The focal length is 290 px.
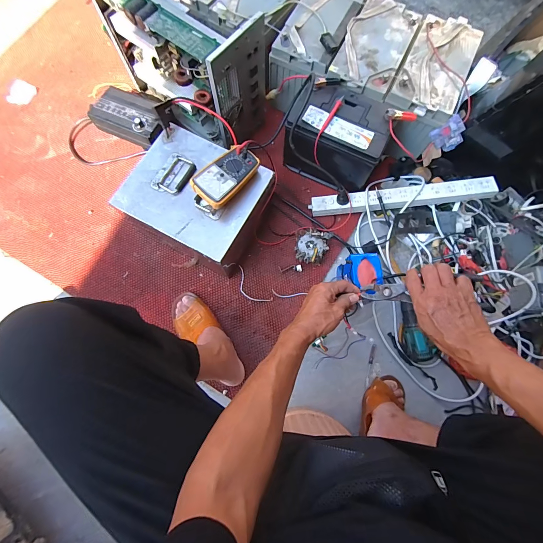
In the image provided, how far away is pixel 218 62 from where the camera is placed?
2.055 ft

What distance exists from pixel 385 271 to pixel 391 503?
22.27 inches

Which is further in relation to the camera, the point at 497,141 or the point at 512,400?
the point at 497,141

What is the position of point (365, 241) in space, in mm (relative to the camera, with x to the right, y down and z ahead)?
(269, -88, 845)

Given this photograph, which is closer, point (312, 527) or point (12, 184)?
point (312, 527)

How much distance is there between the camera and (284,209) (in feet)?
2.842

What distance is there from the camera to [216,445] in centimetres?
33.4

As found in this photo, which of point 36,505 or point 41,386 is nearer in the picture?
point 41,386

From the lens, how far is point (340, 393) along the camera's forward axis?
2.523 feet

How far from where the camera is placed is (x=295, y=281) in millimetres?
821

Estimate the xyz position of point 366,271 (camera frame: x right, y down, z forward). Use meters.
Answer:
(0.221, -0.002, 0.685)

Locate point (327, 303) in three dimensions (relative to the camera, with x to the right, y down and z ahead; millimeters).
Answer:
(95, 53, 502)

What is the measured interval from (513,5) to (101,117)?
62.67 inches

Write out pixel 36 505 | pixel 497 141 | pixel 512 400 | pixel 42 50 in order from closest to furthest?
pixel 512 400 < pixel 36 505 < pixel 497 141 < pixel 42 50

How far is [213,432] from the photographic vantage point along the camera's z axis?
0.349 m

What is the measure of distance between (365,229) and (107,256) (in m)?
0.741

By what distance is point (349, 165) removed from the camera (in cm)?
78.9

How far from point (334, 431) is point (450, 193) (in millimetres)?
673

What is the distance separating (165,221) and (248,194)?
0.680ft

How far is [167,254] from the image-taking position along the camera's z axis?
0.828 metres

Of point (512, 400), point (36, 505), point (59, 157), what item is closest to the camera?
point (512, 400)

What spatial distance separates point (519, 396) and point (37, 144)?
1303mm

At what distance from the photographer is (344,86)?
2.453ft
